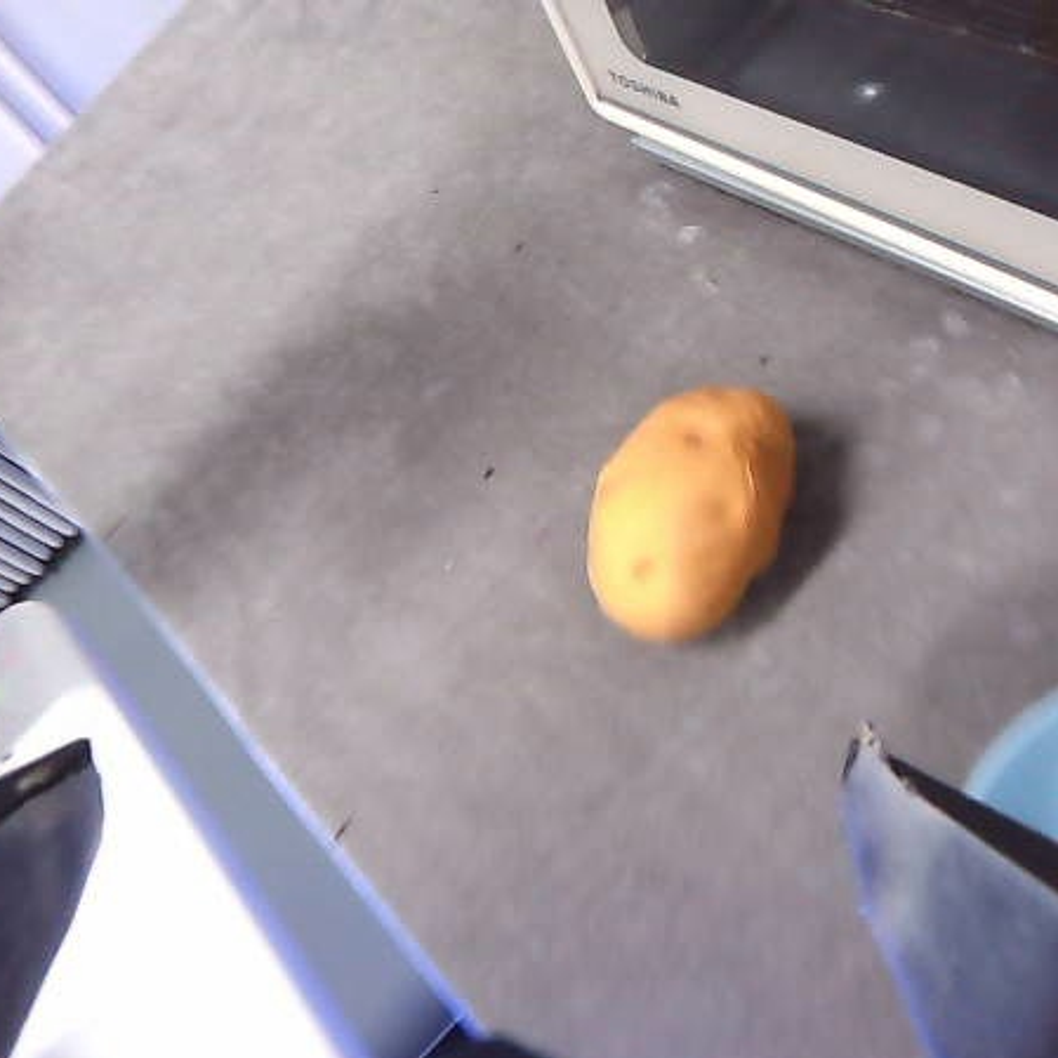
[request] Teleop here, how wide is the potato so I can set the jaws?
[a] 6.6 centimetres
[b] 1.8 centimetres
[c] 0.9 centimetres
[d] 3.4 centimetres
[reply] a
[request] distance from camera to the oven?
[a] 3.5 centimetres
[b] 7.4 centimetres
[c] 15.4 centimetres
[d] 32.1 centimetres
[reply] d
